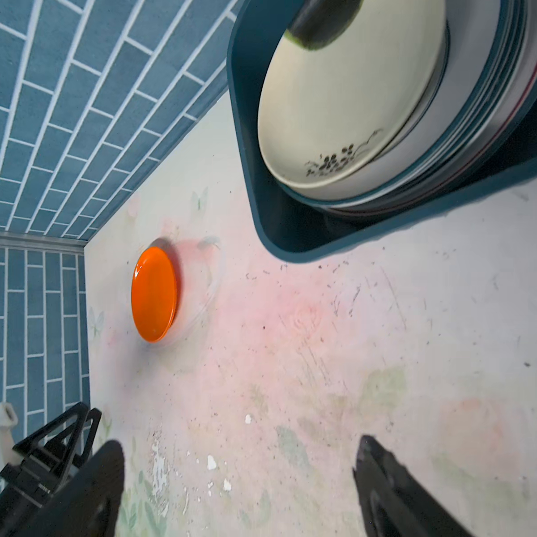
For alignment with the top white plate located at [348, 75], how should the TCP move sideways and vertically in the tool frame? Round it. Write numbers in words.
Right: nine centimetres / up: twelve centimetres
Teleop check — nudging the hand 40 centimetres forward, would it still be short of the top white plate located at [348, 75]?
No
